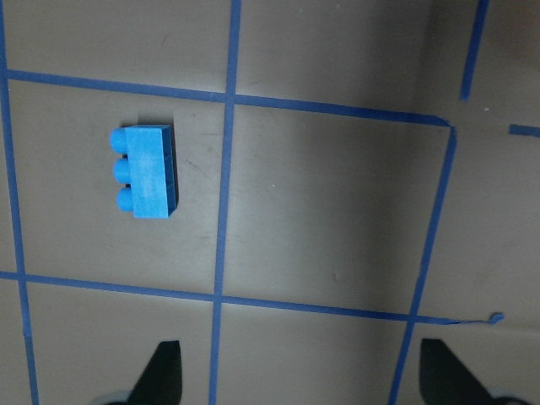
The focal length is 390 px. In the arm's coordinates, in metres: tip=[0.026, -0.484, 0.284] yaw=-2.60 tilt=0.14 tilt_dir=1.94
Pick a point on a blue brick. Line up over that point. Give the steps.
Blue brick: at (147, 169)
Going straight down, the gripper lands at: (291, 191)
Error right in the picture ≈ -0.148 m
Error up in the picture ≈ 0.032 m
Picture right, in the arm's axes = (cos(yaw), sin(yaw)) = (cos(-2.60), sin(-2.60)) = (-0.857, -0.516)
Picture up, in the arm's axes = (-sin(yaw), cos(yaw)) = (0.516, -0.857)
Move = error right · picture right + error up · picture up = -0.148 · (-0.857, -0.516) + 0.032 · (0.516, -0.857) = (0.143, 0.049) m
Target = tip + move = (0.026, -0.484) + (0.143, 0.049) = (0.169, -0.435) m
Length of the move = √(0.143² + 0.049²) = 0.151 m
Lined up before moving (within 0.02 m)? 0.151 ≥ 0.02, so no
